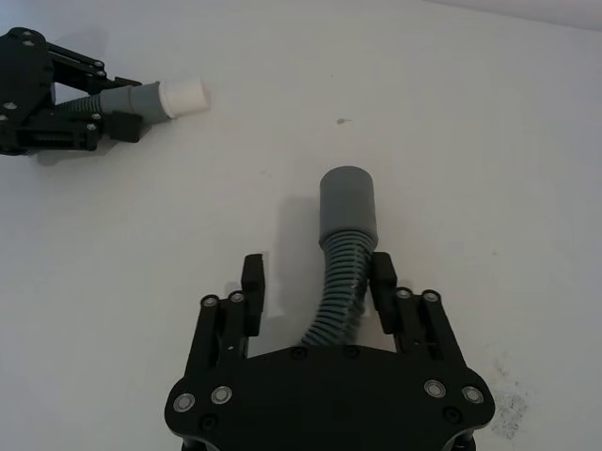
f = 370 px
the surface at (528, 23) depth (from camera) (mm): 248
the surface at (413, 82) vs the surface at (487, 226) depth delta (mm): 53
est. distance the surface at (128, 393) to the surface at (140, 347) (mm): 19
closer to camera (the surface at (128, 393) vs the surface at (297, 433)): surface at (297, 433)
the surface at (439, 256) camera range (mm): 174
